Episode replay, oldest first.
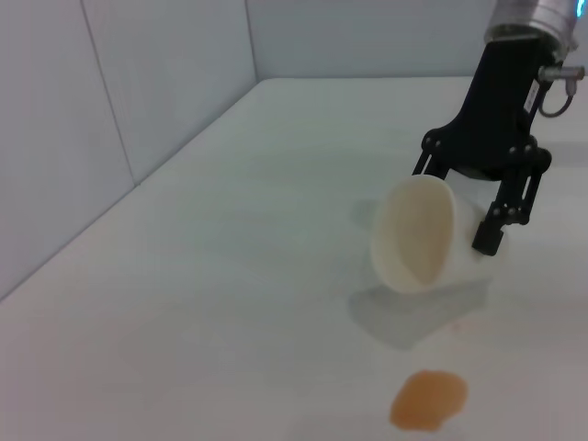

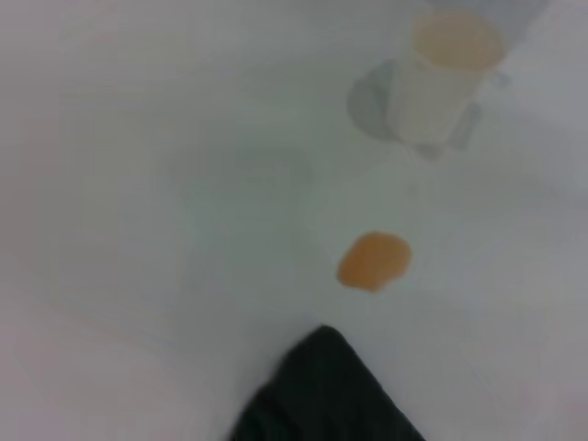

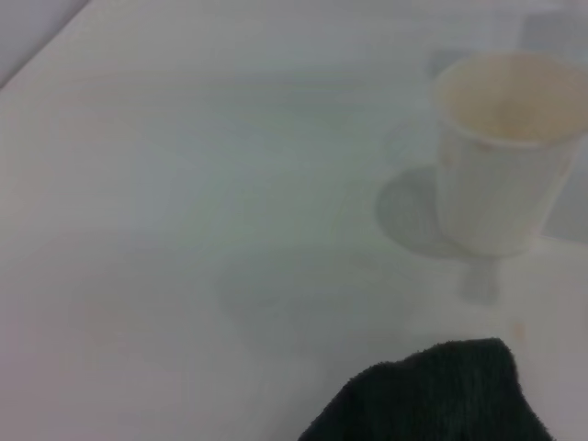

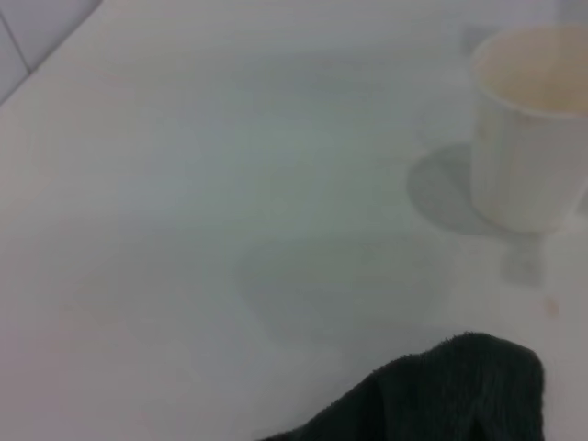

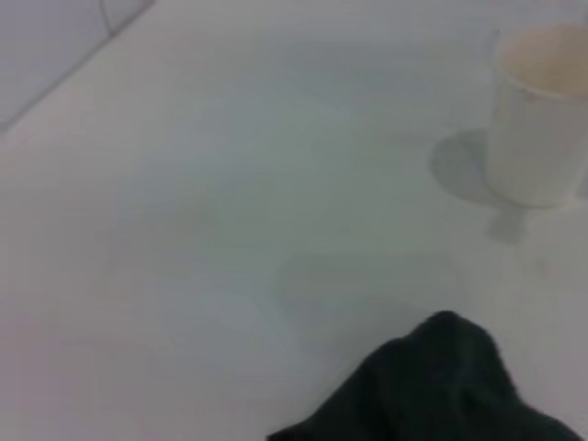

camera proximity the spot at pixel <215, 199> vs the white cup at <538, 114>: the white cup at <538, 114>
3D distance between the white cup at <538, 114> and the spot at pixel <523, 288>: 88 mm
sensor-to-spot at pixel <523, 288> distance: 292 mm
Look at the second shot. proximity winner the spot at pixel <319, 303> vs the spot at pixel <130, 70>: the spot at pixel <319, 303>
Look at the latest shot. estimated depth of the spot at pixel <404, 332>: 278 mm
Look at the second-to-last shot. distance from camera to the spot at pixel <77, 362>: 264 mm
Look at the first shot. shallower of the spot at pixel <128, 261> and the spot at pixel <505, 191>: the spot at pixel <505, 191>
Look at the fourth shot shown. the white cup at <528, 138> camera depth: 234 mm
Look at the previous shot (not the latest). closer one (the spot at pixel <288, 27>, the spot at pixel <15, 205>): the spot at pixel <15, 205>
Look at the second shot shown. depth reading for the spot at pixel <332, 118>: 437 mm
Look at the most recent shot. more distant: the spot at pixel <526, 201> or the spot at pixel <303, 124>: the spot at pixel <303, 124>
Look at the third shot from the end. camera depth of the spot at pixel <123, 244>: 317 mm
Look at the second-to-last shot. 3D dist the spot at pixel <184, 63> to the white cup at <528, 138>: 289 mm
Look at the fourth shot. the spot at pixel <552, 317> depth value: 254 mm
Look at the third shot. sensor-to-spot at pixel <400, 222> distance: 313 mm
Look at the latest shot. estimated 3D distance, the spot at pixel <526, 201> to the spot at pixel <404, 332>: 119 mm
